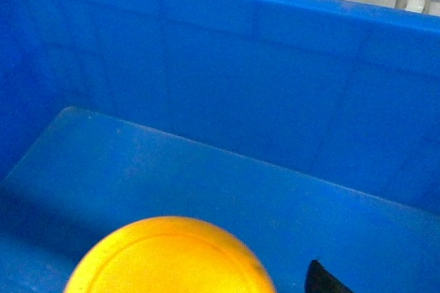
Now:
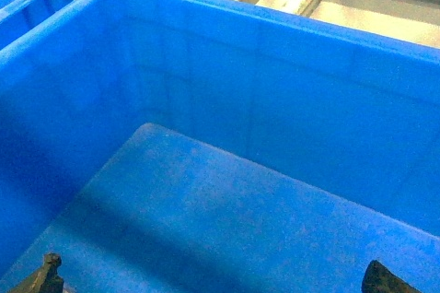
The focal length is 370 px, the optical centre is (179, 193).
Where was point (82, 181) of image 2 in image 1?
out of view
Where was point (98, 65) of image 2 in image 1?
out of view
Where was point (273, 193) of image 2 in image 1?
[202, 166]
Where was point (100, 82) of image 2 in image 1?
[2, 64]
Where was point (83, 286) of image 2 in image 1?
[8, 284]
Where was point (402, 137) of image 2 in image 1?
[314, 94]
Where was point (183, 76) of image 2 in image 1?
[93, 52]
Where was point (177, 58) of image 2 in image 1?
[83, 32]
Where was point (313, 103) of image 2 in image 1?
[225, 67]
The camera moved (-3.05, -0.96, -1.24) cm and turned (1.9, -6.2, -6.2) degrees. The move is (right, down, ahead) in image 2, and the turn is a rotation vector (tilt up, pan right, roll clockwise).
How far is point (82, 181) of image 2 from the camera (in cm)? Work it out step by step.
In image 1: out of view, so can't triangulate
Estimated depth: about 37.8 cm
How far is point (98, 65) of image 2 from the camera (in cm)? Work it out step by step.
In image 1: out of view, so can't triangulate
Estimated depth: about 32.9 cm
